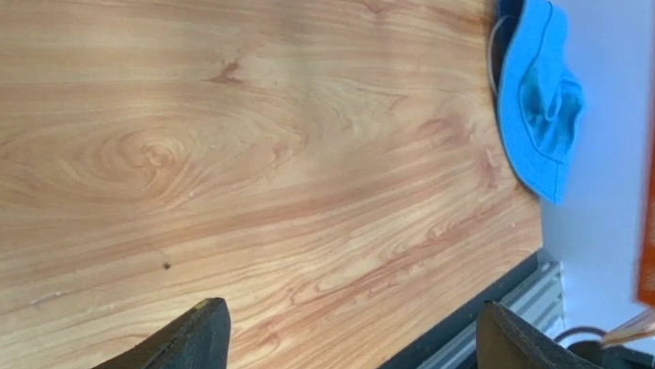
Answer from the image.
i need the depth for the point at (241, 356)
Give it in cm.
Approximately 32.2 cm.

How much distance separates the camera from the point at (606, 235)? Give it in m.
Roughly 0.772 m from the viewpoint.

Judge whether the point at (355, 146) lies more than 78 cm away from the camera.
nope

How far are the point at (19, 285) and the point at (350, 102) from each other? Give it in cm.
I get 24.6 cm.

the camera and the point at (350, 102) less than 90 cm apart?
yep

